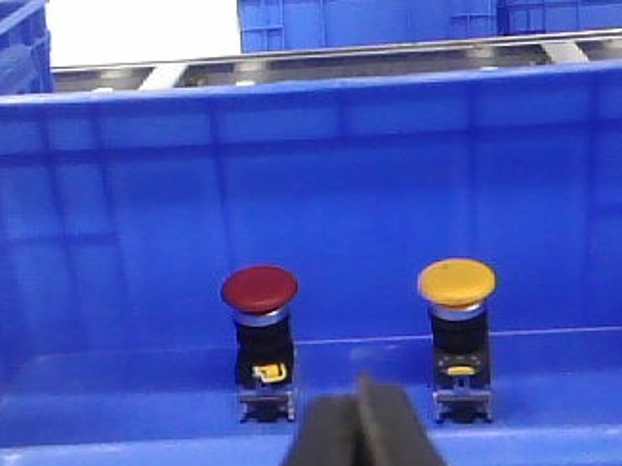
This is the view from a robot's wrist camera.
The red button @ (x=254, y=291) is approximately 4 cm in width.
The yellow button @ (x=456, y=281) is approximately 4 cm in width.
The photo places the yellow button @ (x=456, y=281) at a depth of 45 cm.
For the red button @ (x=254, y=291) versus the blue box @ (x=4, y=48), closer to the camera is the red button.
